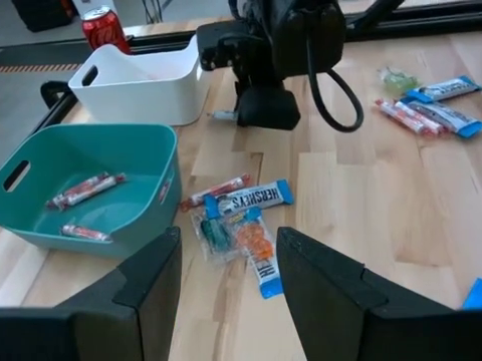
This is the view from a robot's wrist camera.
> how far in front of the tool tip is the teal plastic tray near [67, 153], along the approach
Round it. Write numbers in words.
thirty-two centimetres
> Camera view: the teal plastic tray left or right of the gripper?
left
